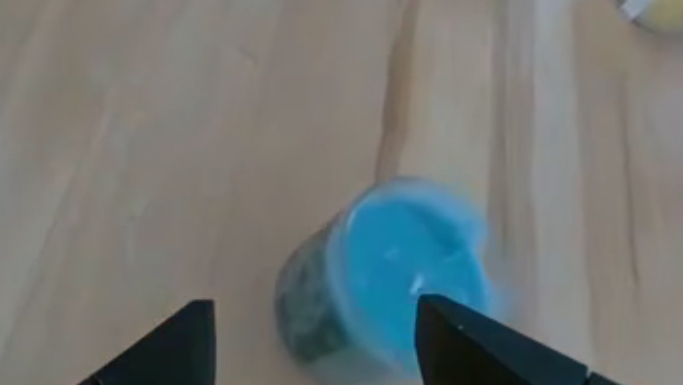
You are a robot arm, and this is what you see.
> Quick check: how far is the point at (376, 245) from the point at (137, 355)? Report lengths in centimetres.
About 8.4 centimetres apart.
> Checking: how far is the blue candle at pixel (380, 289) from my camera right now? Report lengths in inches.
The camera is 5.9 inches from the blue candle at pixel (380, 289).
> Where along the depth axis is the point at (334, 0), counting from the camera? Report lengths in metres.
Looks like 0.246 metres.
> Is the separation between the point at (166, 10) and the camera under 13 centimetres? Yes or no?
no
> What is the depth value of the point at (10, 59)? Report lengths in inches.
Somewhere near 6.7 inches.
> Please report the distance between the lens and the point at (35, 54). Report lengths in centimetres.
Looks like 17.5 centimetres.
